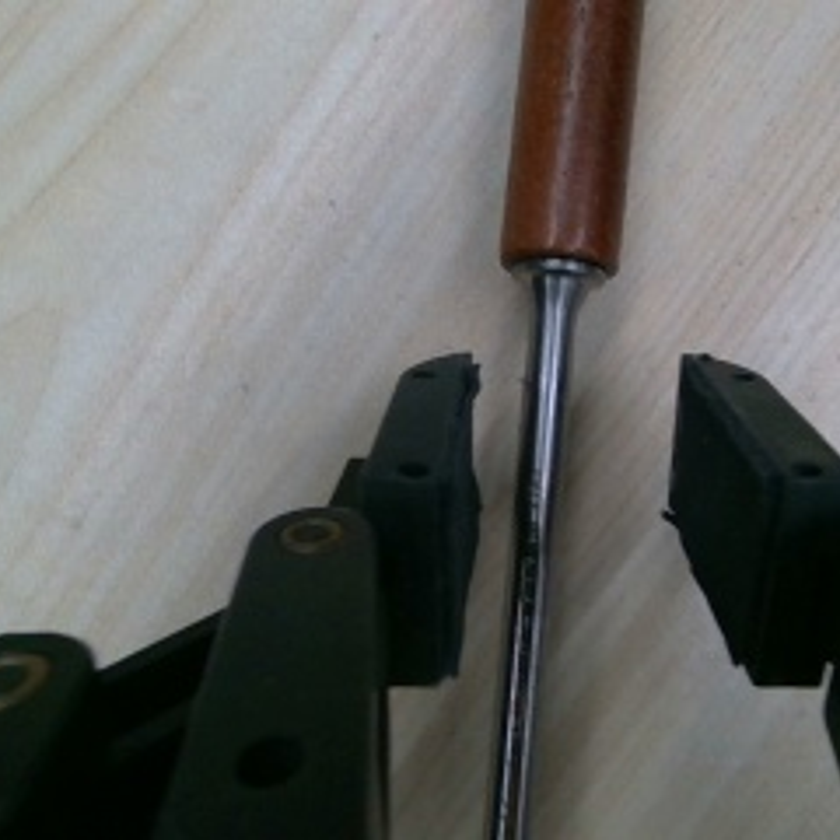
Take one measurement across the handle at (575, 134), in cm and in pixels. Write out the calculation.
Real size ≈ 1.5 cm
Edge pixels: (515, 129), (627, 139)
Apparent size = √((627 - 515)² + (139 - 129)²) = 112 px
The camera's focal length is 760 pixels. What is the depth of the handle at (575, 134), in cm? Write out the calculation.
Distance from the camera = focal length × real size / apparent size = 760 × 1.5 / 112 = 10.2 cm
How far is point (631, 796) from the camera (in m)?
0.120
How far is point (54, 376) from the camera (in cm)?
12.0
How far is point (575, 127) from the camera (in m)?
0.100
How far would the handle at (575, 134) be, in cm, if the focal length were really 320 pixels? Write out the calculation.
Distance from the camera = focal length × real size / apparent size = 320 × 1.5 / 112 = 4.3 cm
